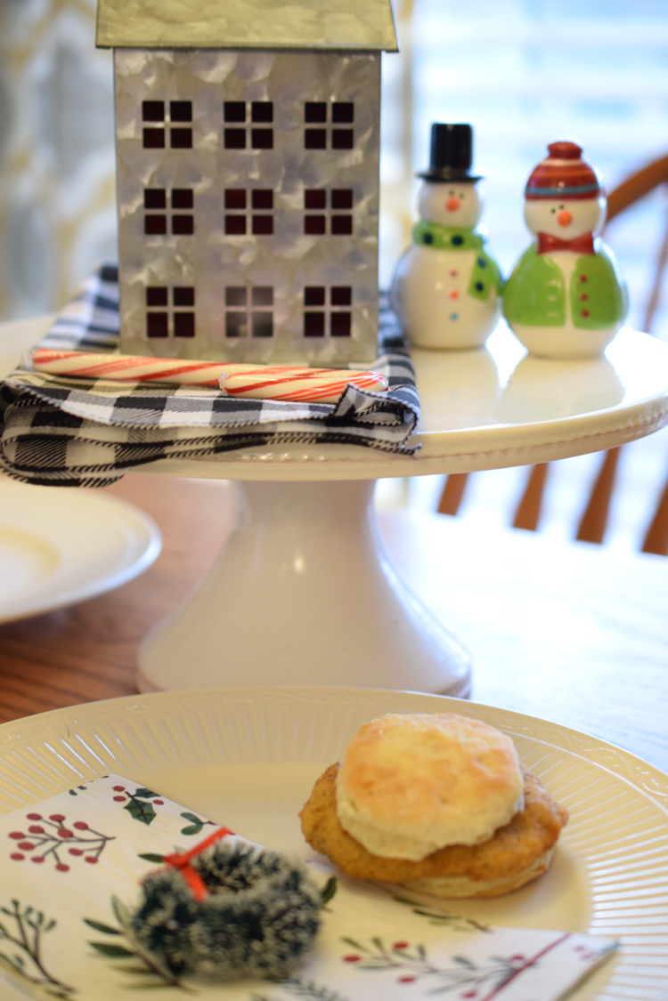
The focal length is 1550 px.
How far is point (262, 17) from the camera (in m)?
0.654
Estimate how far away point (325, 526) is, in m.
0.717
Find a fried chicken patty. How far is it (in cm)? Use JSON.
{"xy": [452, 859], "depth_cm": 51.7}
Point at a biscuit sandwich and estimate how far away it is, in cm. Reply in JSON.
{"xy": [434, 809], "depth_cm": 51.0}
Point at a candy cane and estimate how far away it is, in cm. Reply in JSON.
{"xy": [211, 375], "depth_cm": 63.8}
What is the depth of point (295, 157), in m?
0.674
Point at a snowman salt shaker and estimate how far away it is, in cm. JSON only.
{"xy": [447, 254], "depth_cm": 76.4}
